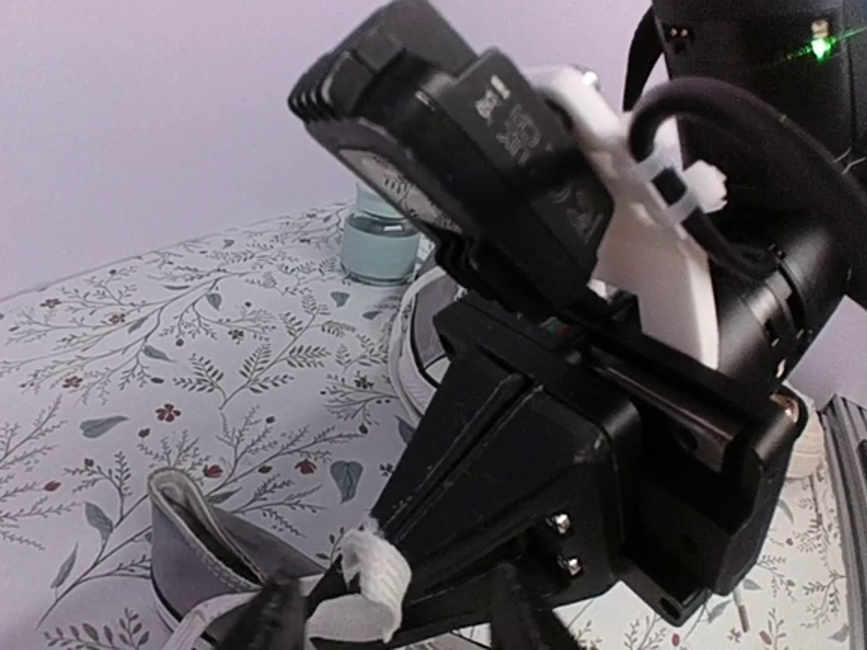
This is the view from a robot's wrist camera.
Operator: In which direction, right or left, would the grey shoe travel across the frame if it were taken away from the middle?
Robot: left
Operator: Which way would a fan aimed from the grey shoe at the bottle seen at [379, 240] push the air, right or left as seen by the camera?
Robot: right
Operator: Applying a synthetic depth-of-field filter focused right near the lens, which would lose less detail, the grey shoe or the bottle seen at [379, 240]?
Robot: the grey shoe
